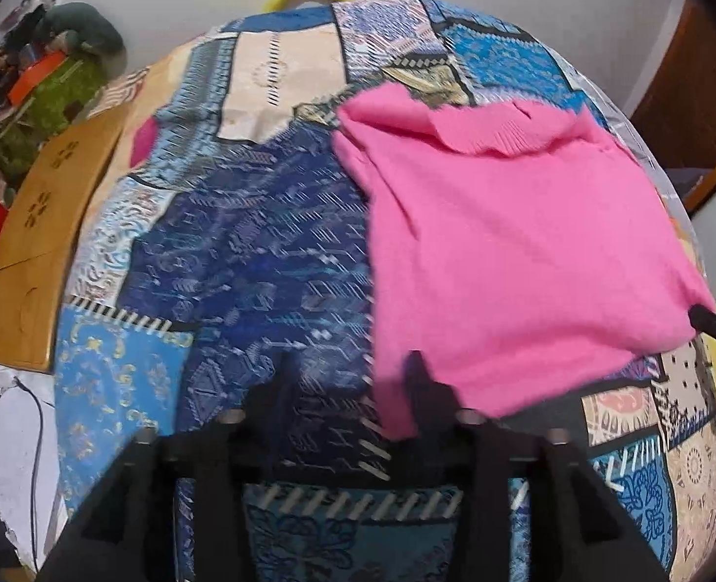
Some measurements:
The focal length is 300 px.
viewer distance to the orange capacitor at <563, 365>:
Not in frame
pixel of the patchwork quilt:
<263, 272>
